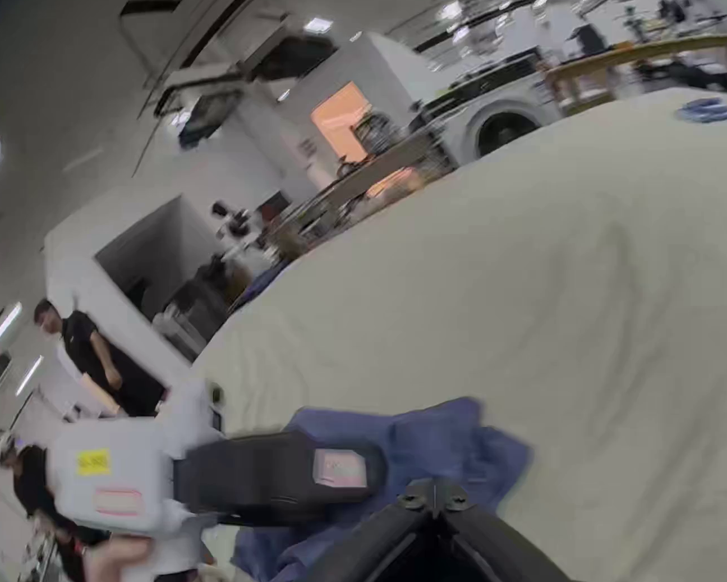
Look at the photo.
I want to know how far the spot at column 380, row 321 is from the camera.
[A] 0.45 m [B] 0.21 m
[A] 0.45 m
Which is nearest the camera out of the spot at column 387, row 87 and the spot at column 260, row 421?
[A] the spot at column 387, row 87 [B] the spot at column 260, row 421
[B] the spot at column 260, row 421
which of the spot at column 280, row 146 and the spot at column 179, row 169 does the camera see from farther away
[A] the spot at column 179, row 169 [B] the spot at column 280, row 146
[B] the spot at column 280, row 146
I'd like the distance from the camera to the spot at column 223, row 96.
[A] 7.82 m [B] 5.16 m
[B] 5.16 m
